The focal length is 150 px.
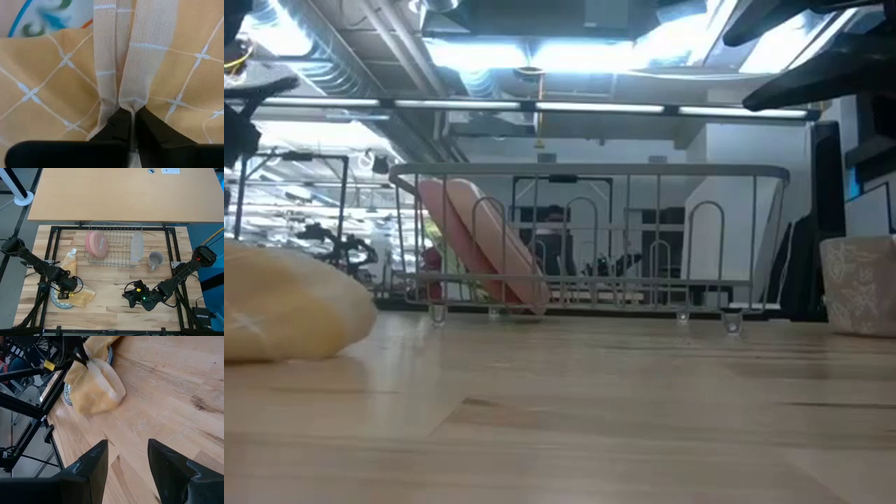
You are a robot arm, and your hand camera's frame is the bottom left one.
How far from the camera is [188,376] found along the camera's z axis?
24.0 centimetres

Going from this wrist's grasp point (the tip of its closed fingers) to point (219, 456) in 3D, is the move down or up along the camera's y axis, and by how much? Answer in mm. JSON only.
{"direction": "down", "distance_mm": 26}

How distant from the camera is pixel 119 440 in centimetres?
29.2

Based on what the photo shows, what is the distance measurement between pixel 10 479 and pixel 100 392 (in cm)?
30.5

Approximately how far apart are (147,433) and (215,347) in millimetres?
172

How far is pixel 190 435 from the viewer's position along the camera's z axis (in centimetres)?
20.7

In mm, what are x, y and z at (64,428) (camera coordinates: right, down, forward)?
(-145, 25, 461)

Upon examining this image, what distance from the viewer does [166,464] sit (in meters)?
0.078

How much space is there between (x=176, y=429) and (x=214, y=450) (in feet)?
0.186

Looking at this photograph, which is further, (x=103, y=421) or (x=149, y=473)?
(x=103, y=421)

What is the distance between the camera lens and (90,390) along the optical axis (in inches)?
13.57

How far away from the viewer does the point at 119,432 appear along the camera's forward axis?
300 mm

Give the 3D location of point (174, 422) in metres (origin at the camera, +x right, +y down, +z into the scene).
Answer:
(0.097, 0.003, 0.229)

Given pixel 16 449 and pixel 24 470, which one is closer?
pixel 16 449

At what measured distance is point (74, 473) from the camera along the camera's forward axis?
6.0 centimetres

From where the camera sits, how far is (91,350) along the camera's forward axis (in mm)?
429

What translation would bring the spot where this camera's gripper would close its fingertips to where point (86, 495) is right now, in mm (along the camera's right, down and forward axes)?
(-22, 9, -55)

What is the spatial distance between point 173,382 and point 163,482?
214 mm

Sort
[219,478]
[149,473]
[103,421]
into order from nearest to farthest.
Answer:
1. [219,478]
2. [149,473]
3. [103,421]

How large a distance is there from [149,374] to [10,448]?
2.106 feet

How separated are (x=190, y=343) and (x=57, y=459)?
1.348ft

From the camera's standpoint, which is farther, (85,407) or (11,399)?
(11,399)

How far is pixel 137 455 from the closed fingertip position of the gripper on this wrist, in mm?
153

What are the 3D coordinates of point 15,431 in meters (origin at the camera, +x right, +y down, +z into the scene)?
(-1.856, 0.229, 2.924)

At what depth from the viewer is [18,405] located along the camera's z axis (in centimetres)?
51.3

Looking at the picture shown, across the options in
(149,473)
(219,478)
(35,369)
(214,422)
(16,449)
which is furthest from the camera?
(16,449)

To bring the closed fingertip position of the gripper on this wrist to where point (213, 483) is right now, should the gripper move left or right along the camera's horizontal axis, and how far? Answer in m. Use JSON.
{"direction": "right", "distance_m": 0.018}
